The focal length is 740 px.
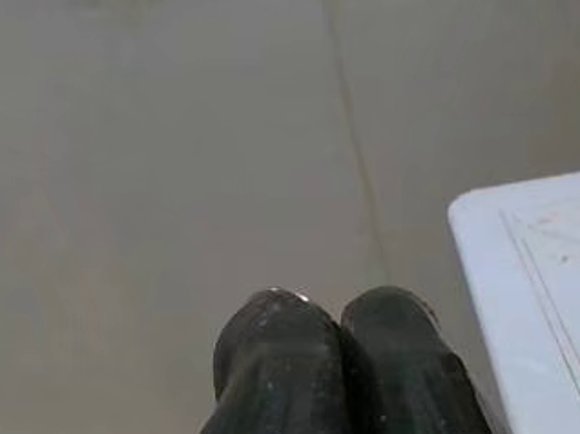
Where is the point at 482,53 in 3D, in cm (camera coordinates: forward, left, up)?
(84.3, -21.1, 17.9)

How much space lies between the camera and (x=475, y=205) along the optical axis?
1.454ft

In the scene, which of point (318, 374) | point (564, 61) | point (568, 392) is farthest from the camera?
point (564, 61)

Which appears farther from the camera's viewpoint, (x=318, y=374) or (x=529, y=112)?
(x=529, y=112)

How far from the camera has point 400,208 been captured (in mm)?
915

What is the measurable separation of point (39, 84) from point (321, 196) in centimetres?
36.4

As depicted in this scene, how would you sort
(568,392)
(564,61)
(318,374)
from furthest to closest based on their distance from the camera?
(564,61)
(568,392)
(318,374)

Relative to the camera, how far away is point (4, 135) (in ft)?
3.01

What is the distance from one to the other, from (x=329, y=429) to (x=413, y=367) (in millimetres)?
13

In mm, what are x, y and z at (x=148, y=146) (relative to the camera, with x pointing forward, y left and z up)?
(909, 173, 85)

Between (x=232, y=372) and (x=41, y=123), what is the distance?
0.89 metres

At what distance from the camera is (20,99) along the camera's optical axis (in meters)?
0.90

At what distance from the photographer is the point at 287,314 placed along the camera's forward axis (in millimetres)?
85

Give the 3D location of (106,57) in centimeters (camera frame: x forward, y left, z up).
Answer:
(87.2, 21.4, 18.5)

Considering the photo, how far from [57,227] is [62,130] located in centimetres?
13.3

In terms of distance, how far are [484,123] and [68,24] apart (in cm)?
49.1

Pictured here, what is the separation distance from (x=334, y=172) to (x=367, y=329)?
822mm

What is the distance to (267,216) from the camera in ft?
3.06

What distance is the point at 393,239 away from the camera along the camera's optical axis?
0.93 metres

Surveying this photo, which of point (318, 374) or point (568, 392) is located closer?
point (318, 374)

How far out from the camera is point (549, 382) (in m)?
0.30

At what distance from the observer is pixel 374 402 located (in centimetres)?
7.2
